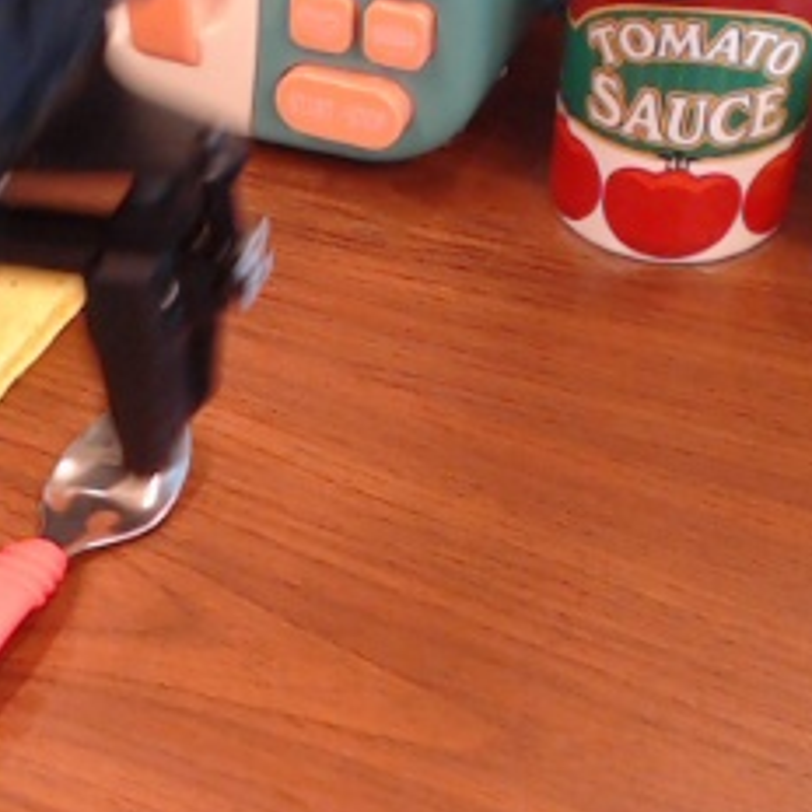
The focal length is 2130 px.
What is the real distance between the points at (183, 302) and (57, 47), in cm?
4.7
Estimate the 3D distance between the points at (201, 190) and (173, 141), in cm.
0.9
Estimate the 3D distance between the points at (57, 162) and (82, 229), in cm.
1.9
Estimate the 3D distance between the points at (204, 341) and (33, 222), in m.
0.040
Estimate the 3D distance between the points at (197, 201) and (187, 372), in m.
0.047
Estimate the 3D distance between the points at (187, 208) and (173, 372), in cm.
2.8
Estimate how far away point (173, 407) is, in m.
0.367
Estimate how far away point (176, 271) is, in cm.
35.0
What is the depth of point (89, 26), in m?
0.362
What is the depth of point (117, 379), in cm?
36.4
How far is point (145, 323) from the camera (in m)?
0.352
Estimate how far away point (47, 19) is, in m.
0.347
